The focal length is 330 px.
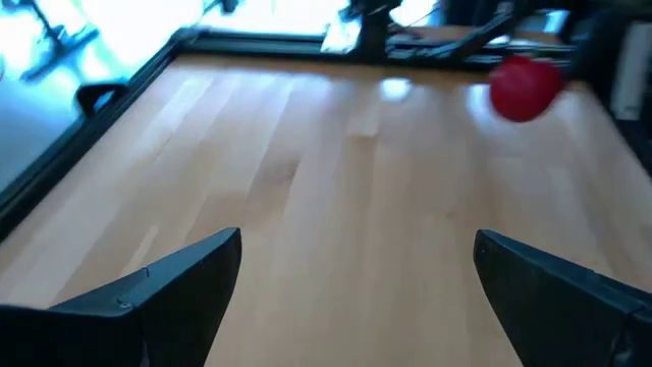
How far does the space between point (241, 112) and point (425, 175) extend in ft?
0.925

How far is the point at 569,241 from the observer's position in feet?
1.099

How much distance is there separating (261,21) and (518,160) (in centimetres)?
55.1

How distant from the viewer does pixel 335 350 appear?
273 millimetres

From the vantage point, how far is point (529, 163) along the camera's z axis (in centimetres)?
40.9

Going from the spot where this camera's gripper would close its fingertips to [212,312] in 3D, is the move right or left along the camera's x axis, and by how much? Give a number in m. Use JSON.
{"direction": "left", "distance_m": 0.041}

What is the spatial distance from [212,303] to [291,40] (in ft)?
2.031

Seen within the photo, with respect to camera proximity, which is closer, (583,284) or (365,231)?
(583,284)

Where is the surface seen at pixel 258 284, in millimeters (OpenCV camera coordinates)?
(-67, 93, 313)

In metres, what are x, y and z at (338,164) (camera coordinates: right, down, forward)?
(0.013, -0.028, 0.416)

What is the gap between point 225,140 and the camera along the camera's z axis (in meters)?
0.453

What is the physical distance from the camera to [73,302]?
61 millimetres

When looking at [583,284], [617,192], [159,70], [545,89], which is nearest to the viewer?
[583,284]

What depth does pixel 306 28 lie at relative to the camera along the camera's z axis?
648 mm

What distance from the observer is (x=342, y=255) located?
33.1 centimetres

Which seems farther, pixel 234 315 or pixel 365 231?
pixel 365 231

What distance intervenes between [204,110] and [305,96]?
0.510ft

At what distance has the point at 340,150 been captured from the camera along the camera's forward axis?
43.3cm

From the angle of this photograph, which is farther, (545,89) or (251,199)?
(251,199)

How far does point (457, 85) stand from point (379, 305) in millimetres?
393

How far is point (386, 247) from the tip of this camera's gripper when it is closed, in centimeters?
23.6

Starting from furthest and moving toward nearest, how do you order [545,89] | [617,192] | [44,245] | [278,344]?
[617,192]
[44,245]
[545,89]
[278,344]

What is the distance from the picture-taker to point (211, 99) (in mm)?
521

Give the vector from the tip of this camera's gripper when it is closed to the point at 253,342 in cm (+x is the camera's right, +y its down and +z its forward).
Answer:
(-7.4, 11.3, 16.9)

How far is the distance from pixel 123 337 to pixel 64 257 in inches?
14.56

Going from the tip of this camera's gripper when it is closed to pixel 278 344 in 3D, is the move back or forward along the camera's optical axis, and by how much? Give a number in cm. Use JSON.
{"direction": "forward", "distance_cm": 16.7}

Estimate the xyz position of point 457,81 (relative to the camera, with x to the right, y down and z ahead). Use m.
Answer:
(0.211, -0.173, 0.537)
